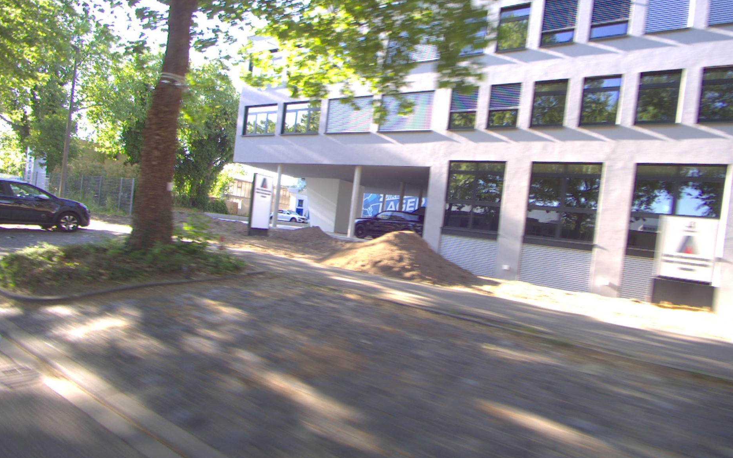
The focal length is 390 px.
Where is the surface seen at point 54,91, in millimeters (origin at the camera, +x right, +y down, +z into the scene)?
(-27281, -11566, 34226)

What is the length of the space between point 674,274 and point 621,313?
3282 mm

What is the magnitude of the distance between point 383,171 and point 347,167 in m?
2.02

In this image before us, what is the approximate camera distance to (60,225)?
1221 centimetres

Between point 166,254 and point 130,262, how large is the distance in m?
0.66

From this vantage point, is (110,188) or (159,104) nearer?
(159,104)

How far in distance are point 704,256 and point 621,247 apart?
4461mm

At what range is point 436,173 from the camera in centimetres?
1835

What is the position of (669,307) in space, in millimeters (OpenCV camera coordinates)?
(7835, 1948, 10013)

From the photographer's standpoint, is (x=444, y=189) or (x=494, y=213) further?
(x=444, y=189)

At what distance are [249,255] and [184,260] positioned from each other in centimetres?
318

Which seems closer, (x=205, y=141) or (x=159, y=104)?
(x=159, y=104)

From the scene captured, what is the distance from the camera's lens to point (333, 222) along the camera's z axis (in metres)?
28.2

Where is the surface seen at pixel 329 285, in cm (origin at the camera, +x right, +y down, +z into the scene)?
(-72, 106, 748)

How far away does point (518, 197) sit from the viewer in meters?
16.4

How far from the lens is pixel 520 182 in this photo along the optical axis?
1642 cm

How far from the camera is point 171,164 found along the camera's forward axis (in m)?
7.16

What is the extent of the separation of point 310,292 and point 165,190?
10.6 ft

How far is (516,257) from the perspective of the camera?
53.5 ft

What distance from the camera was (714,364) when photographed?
487cm

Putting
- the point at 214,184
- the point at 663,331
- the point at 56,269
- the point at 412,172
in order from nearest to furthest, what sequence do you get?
the point at 56,269 < the point at 663,331 < the point at 412,172 < the point at 214,184

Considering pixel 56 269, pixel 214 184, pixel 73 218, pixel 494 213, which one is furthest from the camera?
pixel 214 184

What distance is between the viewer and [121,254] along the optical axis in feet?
22.2
